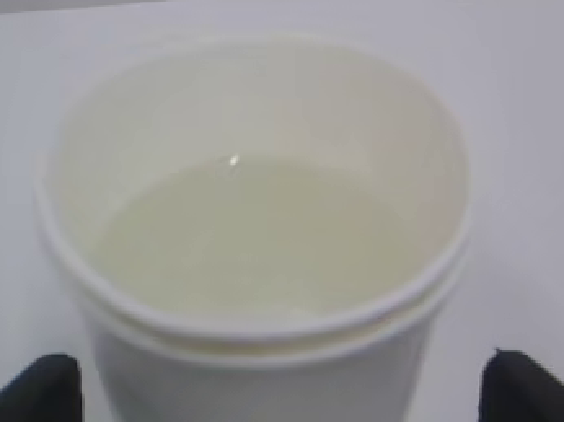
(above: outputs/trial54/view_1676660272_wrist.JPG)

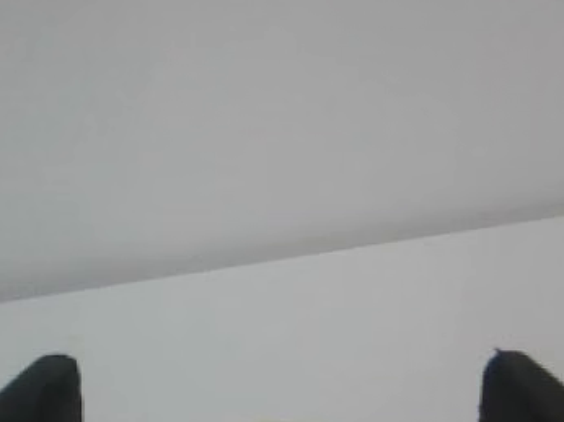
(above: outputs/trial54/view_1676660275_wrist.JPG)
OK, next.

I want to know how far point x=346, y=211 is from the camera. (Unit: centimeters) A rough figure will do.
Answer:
52 centimeters
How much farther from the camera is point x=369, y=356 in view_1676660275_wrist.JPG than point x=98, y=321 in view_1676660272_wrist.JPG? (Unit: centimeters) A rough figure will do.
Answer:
22 centimeters
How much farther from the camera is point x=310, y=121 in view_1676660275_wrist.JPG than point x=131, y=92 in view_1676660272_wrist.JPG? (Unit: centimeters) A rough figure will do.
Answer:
17 centimeters
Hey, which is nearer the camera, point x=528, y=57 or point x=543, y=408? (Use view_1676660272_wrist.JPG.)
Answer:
point x=543, y=408
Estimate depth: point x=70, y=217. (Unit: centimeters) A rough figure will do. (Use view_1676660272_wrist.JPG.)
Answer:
24 centimeters
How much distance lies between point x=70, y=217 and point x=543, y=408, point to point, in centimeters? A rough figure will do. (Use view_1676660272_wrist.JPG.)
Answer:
17 centimeters
